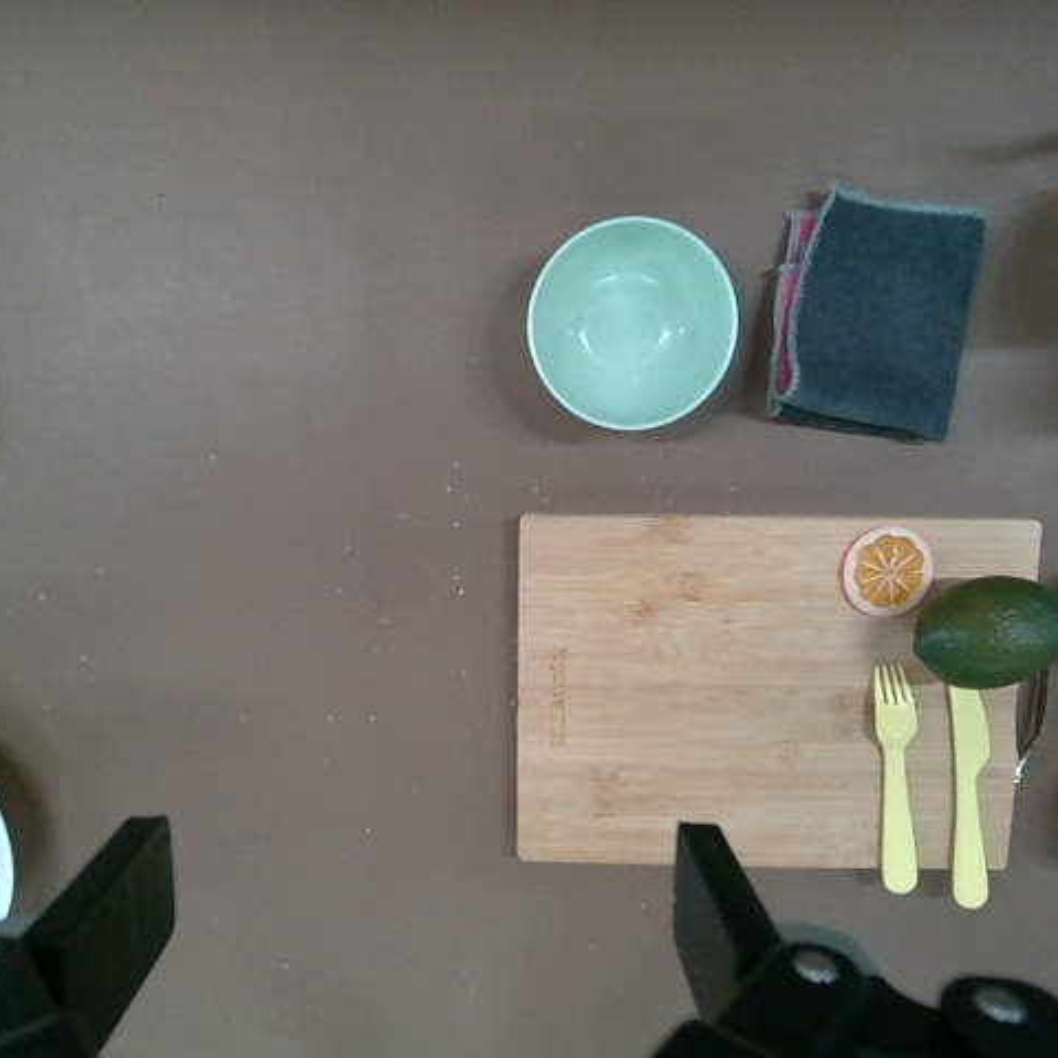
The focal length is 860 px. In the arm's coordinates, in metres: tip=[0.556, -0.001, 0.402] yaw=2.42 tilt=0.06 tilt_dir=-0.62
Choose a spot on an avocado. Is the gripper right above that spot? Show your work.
Avocado: at (990, 631)
Going straight down, the gripper lands at: (502, 547)
Gap right in the picture ~ 0.284 m
Gap up in the picture ~ -0.041 m
Picture right, in the arm's axes = (cos(yaw), sin(yaw)) = (cos(2.42), sin(2.42)) = (-0.751, 0.661)
Picture up, in the arm's axes = (-sin(yaw), cos(yaw)) = (-0.661, -0.751)
Move = gap right * picture right + gap up * picture up = 0.284 * (-0.751, 0.661) + (-0.041) * (-0.661, -0.751) = (-0.186, 0.219) m
Goal = tip + move = (0.556, -0.001) + (-0.186, 0.219) = (0.370, 0.218) m
Distance to move = sqrt((-0.186)**2 + 0.219**2) = 0.287 m
Lined up (within 0.02 m)? 0.287 >= 0.02, so no
